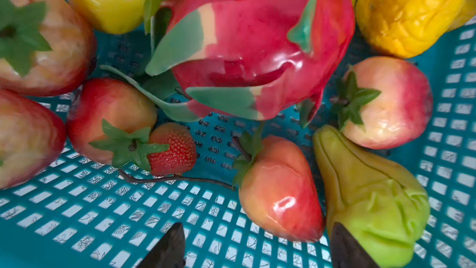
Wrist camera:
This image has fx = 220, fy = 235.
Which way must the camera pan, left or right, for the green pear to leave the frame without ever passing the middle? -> Left
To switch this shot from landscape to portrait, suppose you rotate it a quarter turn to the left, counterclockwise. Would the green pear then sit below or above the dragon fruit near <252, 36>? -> Above
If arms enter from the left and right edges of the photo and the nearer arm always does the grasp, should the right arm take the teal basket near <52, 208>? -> No
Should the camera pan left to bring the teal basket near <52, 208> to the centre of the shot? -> Yes
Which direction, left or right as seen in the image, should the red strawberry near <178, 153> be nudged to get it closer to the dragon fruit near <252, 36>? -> Right
